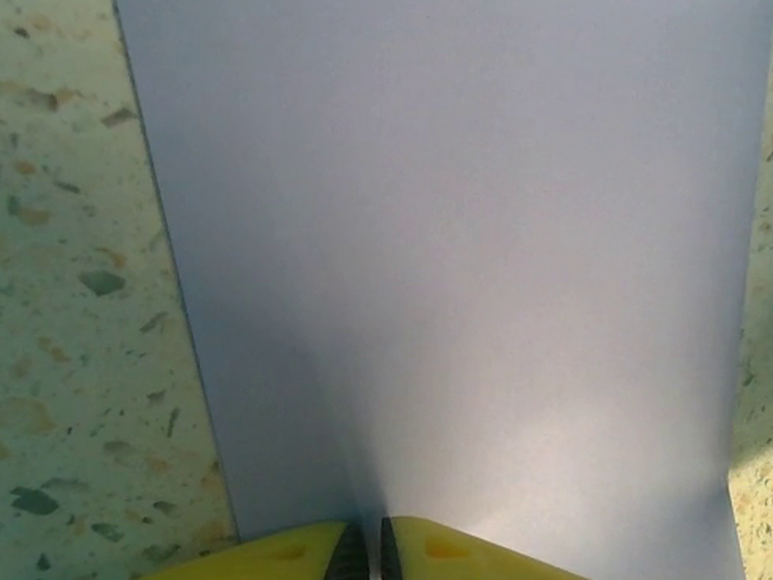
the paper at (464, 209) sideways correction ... 0.014 meters right
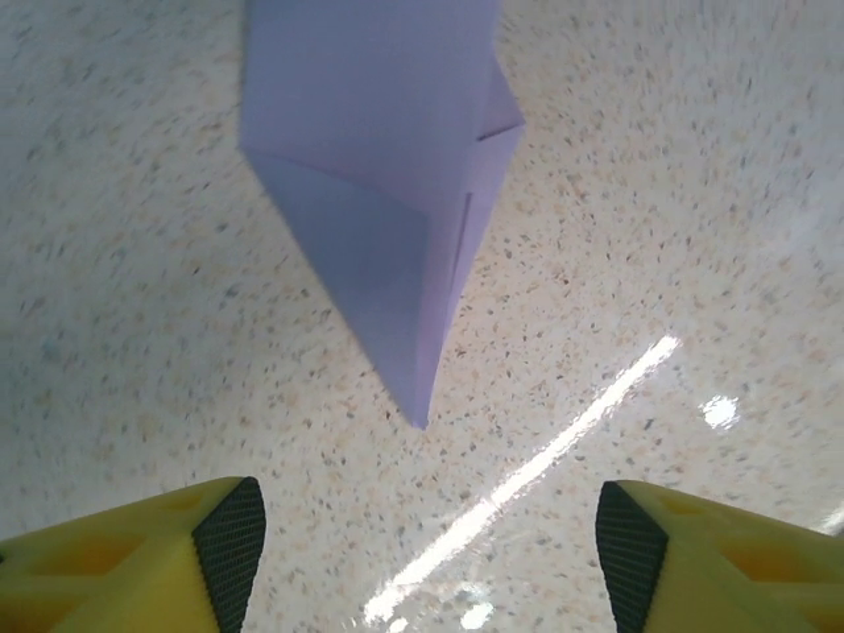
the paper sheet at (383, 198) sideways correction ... 0.020 meters left
